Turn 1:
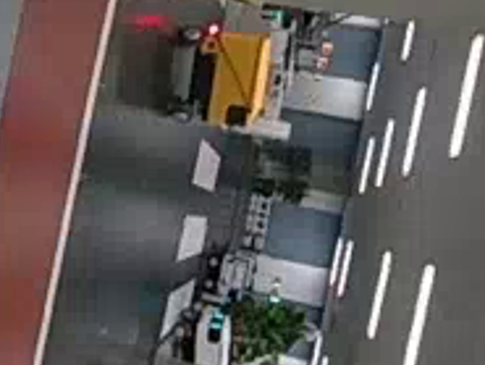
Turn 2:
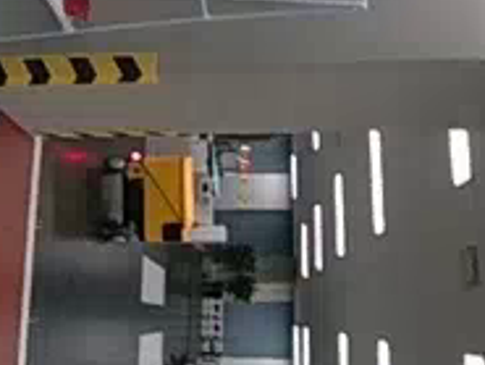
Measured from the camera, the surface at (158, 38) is 2.3 meters away.
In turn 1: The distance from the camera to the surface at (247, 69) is 4.6 meters.
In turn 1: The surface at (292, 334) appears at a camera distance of 9.3 meters.
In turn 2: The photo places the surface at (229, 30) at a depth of 2.3 meters.
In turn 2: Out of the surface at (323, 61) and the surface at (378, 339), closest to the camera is the surface at (323, 61).
